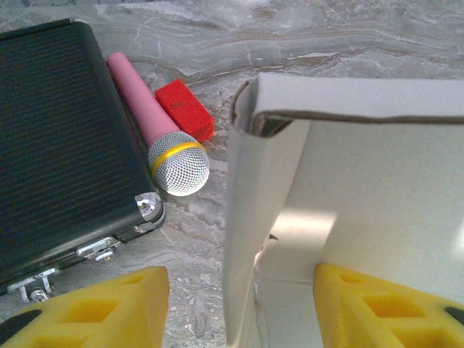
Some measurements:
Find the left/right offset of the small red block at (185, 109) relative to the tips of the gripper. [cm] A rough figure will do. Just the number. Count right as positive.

-5

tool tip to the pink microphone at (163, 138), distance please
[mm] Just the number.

171

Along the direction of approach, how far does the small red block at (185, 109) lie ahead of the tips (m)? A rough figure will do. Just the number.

0.20

